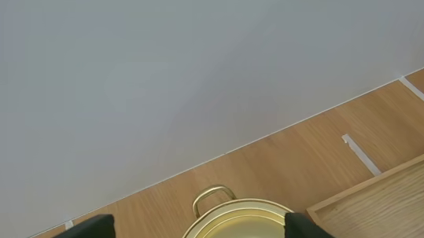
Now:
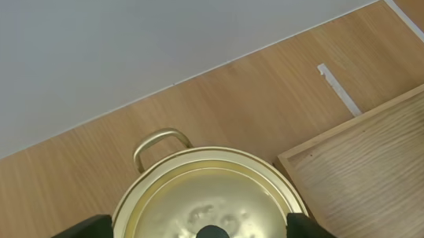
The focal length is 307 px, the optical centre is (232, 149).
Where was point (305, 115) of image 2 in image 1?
[332, 176]
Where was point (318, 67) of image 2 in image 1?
[343, 136]
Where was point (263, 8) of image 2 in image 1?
[292, 95]
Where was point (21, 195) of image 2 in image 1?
hidden
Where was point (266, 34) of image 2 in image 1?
[296, 112]
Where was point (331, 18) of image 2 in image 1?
[353, 97]
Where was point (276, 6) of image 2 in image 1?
[302, 93]
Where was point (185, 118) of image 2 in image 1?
[232, 179]
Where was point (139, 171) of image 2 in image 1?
[196, 216]
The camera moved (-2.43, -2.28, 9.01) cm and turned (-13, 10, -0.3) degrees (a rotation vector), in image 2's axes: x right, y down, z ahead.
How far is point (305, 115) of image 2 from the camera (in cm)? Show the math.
Match in image 1: (332, 176)
Lens distortion: small
With the camera's turn undone = (332, 176) rotated by (13, -10, 0.3) degrees = (276, 107)
Disparity in x = 276 - 305 = -29 px
Pixels from centre = 276 - 232 = 44 px
Depth = (focal length * move right - pixels from centre * move ahead) / disparity = (307 * (-2.43) - 44 * 9.01) / (-29) = (-746.01 - 396.44) / (-29) = -1142.45 / (-29) = 39.4 cm
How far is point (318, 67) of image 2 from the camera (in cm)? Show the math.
Match in image 1: (343, 136)
Lens distortion: small
With the camera's turn undone = (343, 136) rotated by (13, -10, 0.3) degrees = (288, 67)
Disparity in x = 288 - 318 = -30 px
Pixels from centre = 288 - 232 = 56 px
Depth = (focal length * move right - pixels from centre * move ahead) / disparity = (307 * (-2.43) - 56 * 9.01) / (-30) = (-746.01 - 504.56) / (-30) = -1250.57 / (-30) = 41.7 cm
